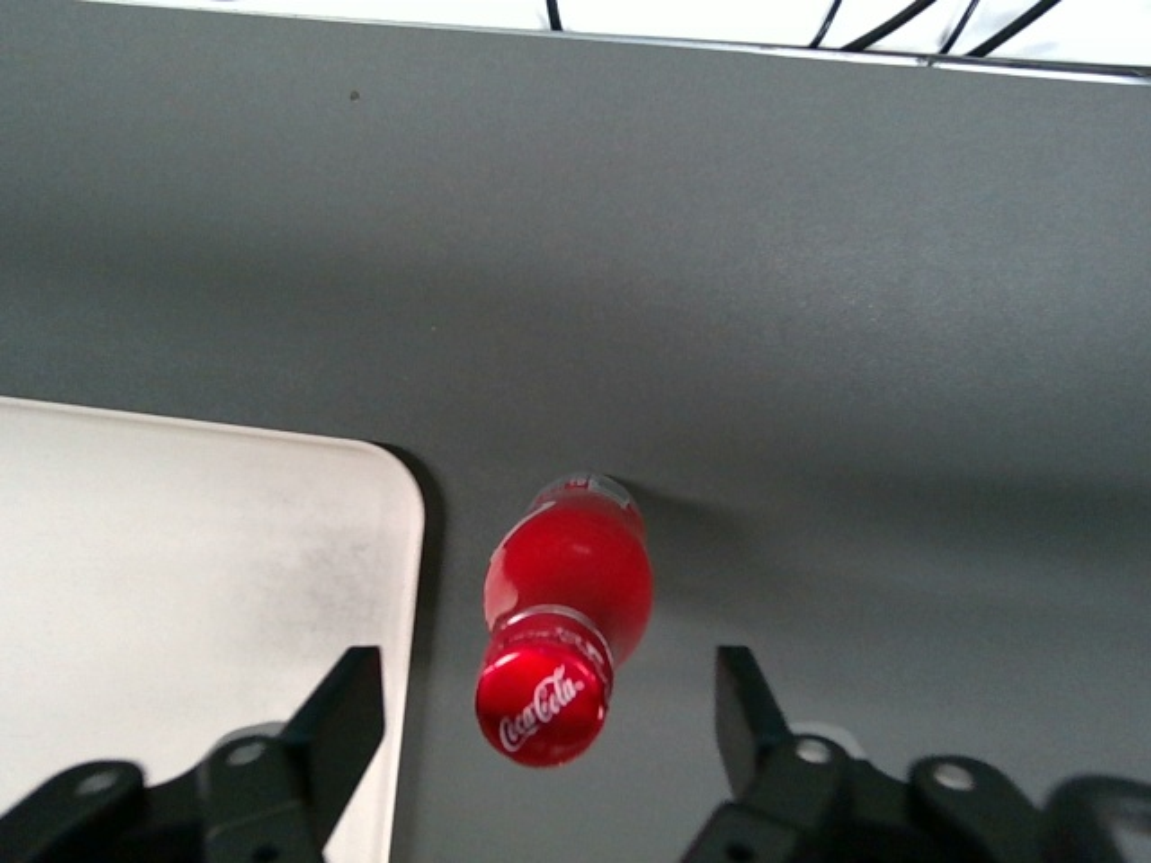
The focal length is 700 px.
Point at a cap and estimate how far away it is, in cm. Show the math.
Pixel: (545, 675)
Opposite edges: (528, 765), (559, 608)
Apparent span = √((559 - 528)² + (765 - 608)²) = 160 px
Real span ≈ 3.1 cm
Distance from the camera = focal length · real span / apparent span = 700 · 3.1 / 160 = 13.6 cm
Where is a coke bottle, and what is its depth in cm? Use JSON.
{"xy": [569, 574], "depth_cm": 17.3}
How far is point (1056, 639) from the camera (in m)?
0.312
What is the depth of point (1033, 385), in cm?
30.5
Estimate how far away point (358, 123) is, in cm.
30.5
